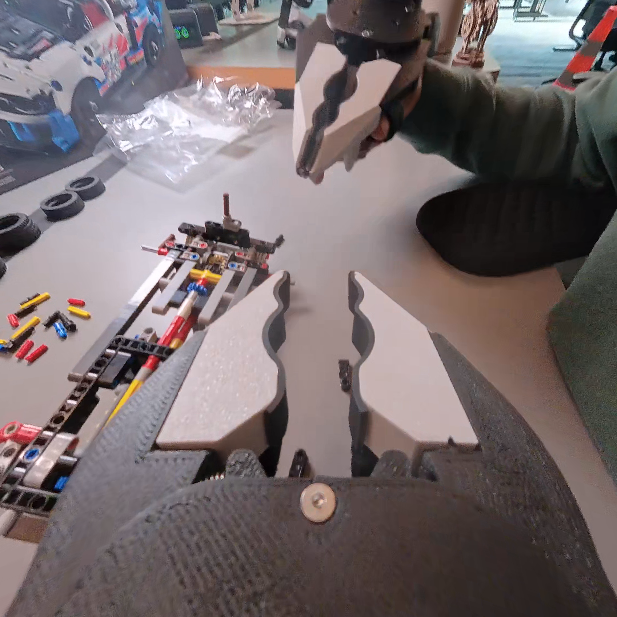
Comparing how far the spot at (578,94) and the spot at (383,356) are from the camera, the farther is the spot at (578,94).
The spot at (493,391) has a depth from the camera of 0.074 m.
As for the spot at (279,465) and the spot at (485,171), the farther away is the spot at (485,171).
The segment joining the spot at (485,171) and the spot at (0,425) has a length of 0.496 m.
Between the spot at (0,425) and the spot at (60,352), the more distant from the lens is the spot at (60,352).
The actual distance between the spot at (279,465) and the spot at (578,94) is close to 0.452 m.
